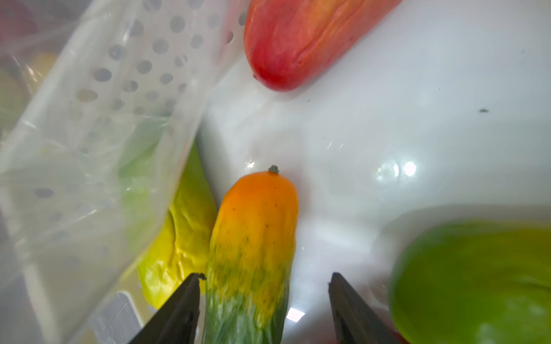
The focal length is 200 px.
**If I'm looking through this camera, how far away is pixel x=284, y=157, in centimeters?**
14.0 cm

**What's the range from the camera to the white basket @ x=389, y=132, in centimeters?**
11.9 cm

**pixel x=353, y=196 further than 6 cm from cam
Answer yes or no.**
yes

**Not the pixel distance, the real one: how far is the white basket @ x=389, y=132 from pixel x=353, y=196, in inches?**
1.6 in

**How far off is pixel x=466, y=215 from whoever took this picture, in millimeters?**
112 mm

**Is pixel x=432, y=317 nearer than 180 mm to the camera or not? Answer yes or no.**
yes

